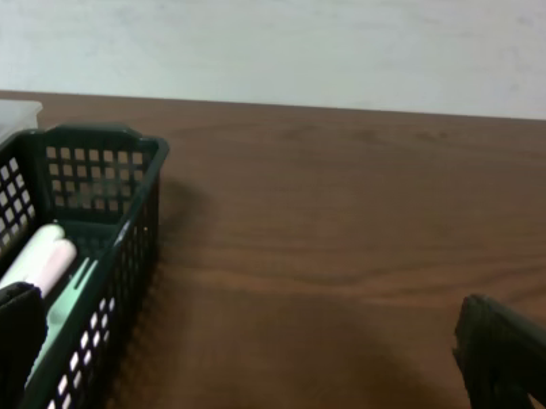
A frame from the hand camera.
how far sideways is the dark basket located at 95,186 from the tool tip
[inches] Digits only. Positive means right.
-5.1

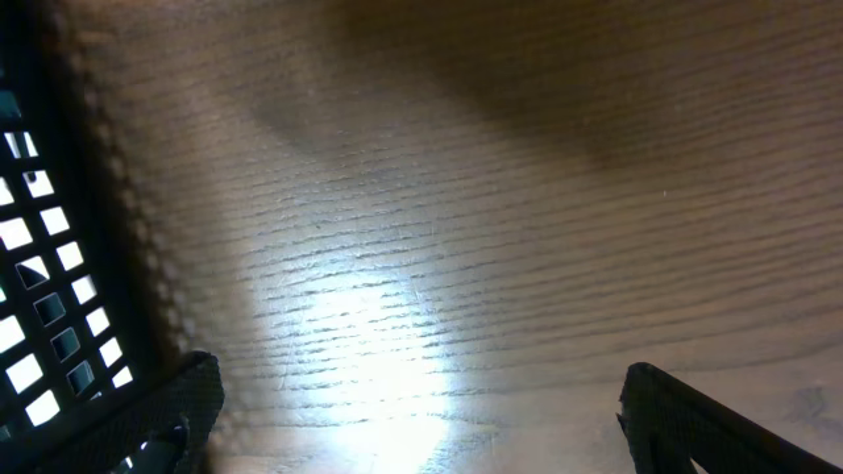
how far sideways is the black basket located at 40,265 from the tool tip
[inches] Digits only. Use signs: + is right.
-4.6

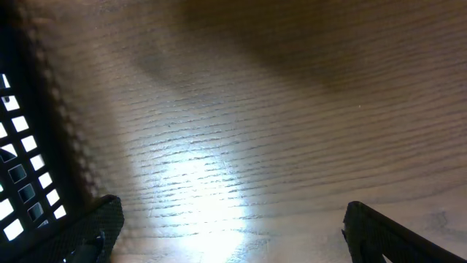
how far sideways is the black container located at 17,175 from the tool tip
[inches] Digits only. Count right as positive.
-4.6

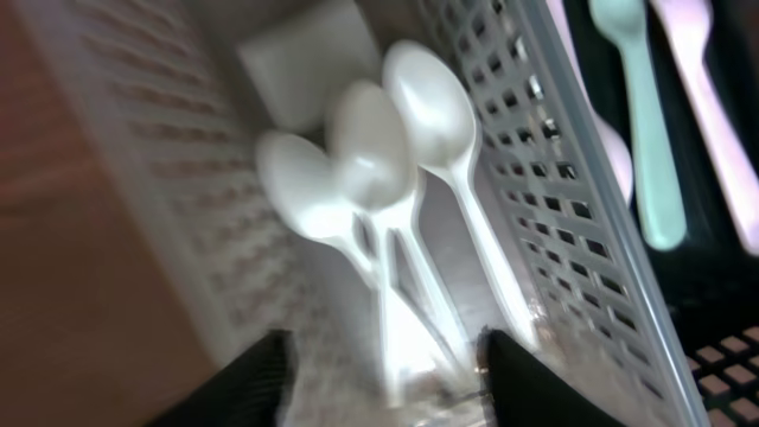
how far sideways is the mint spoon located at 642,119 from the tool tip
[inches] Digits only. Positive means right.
+5.0

